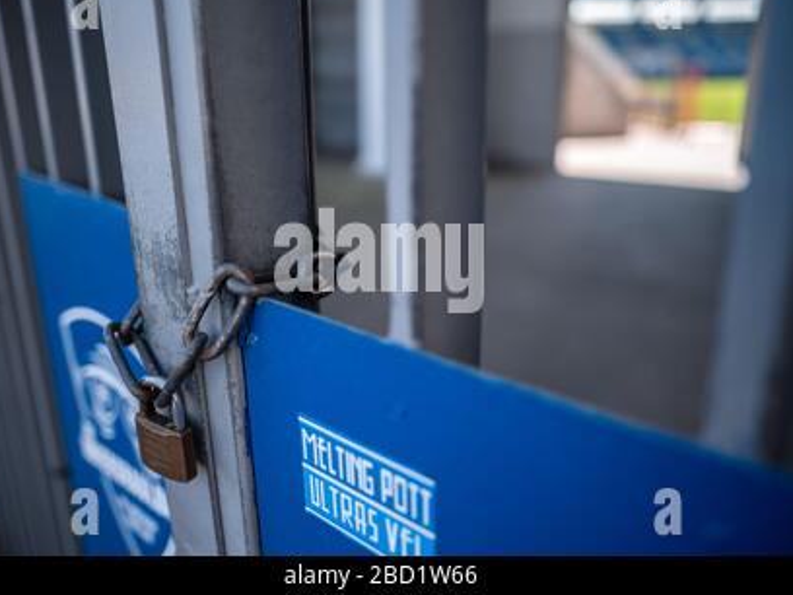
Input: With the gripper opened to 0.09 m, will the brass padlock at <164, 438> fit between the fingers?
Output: Yes
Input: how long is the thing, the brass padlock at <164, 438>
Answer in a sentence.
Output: At its longest, the brass padlock at <164, 438> measures roughly 0.070 m.
